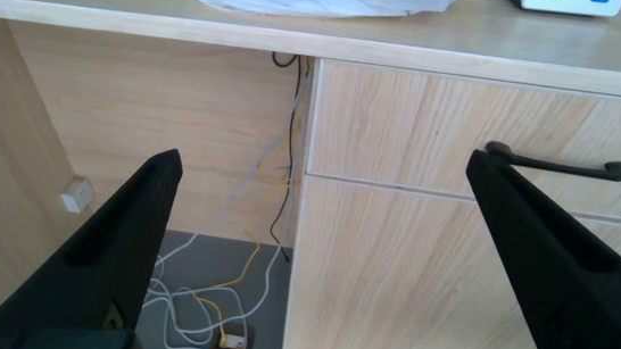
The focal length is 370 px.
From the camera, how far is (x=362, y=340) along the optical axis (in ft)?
1.999

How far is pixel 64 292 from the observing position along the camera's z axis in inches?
2.79

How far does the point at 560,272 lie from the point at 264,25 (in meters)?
0.255

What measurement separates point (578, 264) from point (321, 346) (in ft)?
2.056

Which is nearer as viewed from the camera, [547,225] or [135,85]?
[547,225]

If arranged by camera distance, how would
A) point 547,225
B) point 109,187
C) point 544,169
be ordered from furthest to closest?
point 109,187 > point 544,169 > point 547,225

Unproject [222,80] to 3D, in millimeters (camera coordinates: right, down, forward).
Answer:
(-204, -216, 856)

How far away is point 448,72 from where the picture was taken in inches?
11.19

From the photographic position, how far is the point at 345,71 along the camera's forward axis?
0.294 m

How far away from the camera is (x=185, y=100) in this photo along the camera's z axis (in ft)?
2.967

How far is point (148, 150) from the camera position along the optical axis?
3.390ft

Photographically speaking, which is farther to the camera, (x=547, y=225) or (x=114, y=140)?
(x=114, y=140)

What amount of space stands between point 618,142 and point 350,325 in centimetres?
41.9

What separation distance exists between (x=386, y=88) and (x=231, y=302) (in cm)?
95.3

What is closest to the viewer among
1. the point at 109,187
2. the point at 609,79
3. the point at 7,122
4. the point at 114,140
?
the point at 609,79

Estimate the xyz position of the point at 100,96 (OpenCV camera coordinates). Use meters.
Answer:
(-0.529, -0.197, 0.927)

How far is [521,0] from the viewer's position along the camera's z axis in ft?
1.202

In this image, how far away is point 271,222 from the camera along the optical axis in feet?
3.851

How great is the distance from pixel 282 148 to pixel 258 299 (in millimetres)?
464

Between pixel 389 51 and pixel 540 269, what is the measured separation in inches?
8.52

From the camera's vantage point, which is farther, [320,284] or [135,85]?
[135,85]

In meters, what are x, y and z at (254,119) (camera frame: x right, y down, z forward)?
(-0.140, -0.134, 0.919)

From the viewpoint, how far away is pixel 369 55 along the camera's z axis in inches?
11.07
